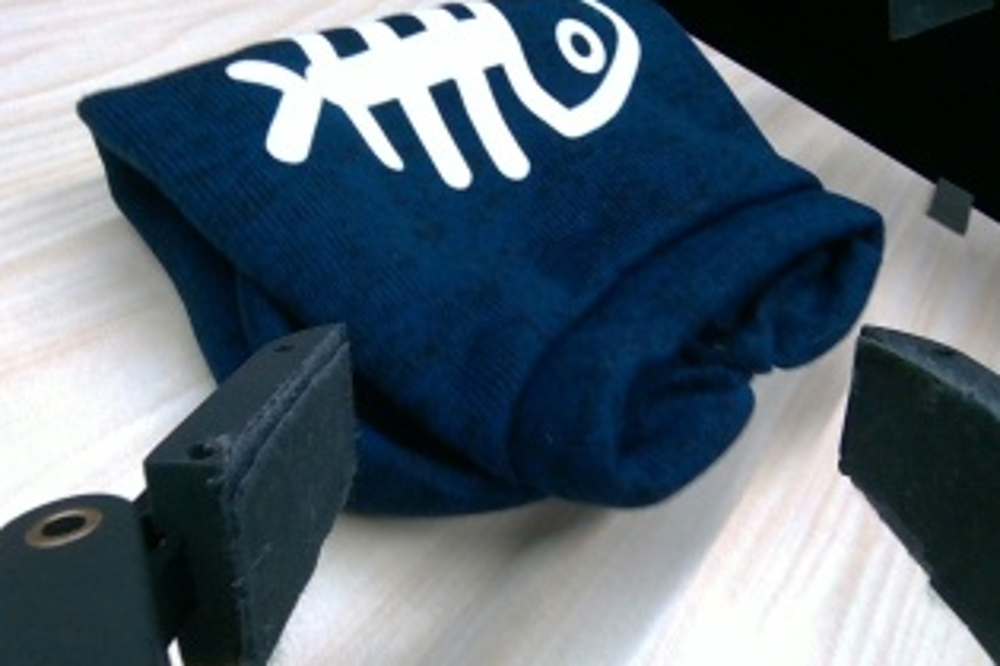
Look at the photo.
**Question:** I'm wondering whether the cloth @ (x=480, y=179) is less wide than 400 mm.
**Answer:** Yes

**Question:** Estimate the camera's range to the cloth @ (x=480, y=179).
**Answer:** Looks like 20.1 cm.

